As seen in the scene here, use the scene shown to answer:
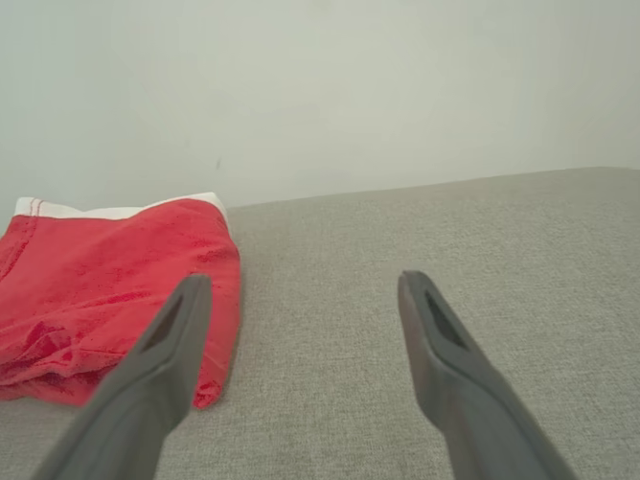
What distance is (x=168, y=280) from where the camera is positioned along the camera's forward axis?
0.28 m

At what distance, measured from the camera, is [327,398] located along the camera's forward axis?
0.23 metres

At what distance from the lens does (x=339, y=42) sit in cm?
56.4

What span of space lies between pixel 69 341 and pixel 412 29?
1.642 feet

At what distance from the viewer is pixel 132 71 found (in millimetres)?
576

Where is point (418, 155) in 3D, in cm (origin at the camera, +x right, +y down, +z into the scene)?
(12.9, -11.0, 61.9)

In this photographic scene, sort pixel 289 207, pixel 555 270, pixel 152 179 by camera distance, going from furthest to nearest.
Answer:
pixel 152 179
pixel 289 207
pixel 555 270

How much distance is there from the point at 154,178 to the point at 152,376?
1.957ft

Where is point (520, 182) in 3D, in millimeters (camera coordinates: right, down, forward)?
(193, -55, 452)

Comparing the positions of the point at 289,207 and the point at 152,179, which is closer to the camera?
the point at 289,207

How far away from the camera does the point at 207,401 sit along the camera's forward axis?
22.9cm

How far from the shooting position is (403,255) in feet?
1.11

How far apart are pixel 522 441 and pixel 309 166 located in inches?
22.75

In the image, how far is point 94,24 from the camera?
1.821 ft

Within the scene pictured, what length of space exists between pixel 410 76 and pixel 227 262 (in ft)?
1.26

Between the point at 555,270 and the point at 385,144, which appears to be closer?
the point at 555,270

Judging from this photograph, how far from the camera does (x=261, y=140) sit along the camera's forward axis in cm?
61.3

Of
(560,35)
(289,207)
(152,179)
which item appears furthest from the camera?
(152,179)

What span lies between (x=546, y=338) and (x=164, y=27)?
0.53 m

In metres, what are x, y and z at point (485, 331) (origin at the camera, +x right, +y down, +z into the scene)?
(0.093, 0.052, 0.260)

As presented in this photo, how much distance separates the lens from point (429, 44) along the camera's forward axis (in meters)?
0.56

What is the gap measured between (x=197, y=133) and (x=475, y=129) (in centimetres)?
35.4

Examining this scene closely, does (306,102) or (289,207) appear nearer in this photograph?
(289,207)
